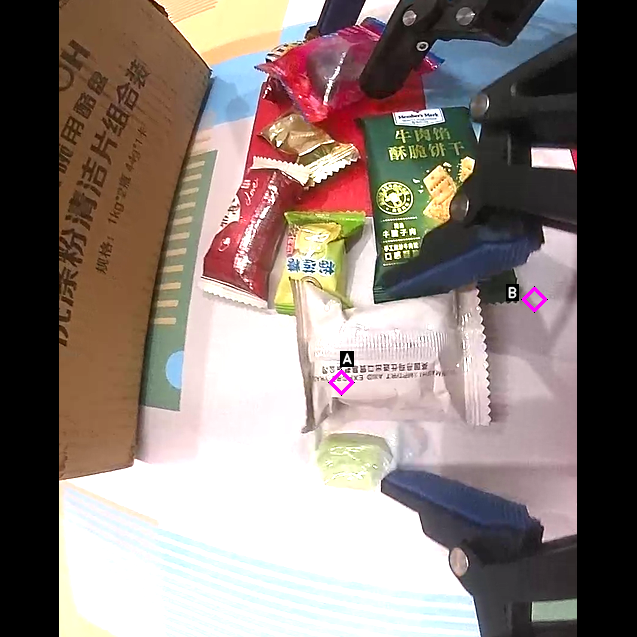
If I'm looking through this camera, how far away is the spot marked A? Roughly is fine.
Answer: It's about 108 mm away.
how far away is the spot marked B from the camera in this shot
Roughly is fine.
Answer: 120 mm from the camera.
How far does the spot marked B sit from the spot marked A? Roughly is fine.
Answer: Around 80 mm, point to point.
